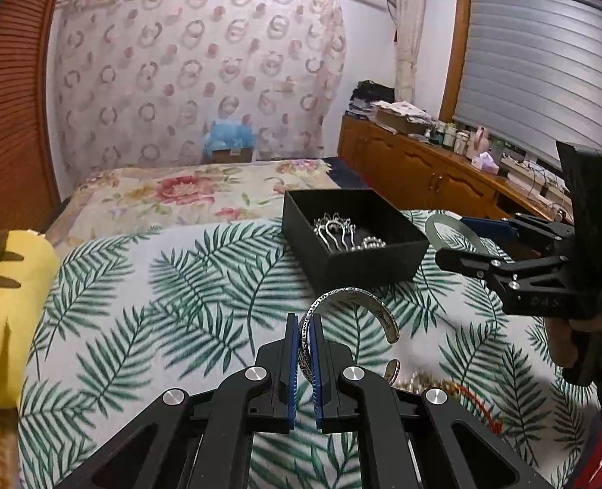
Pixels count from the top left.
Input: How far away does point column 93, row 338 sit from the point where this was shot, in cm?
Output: 17.4
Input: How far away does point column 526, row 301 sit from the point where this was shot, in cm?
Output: 11.3
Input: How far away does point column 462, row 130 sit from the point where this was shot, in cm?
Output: 152.4
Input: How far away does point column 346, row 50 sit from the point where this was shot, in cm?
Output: 179.4
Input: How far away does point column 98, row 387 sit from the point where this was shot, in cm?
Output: 14.0
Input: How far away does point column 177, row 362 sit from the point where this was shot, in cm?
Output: 17.8
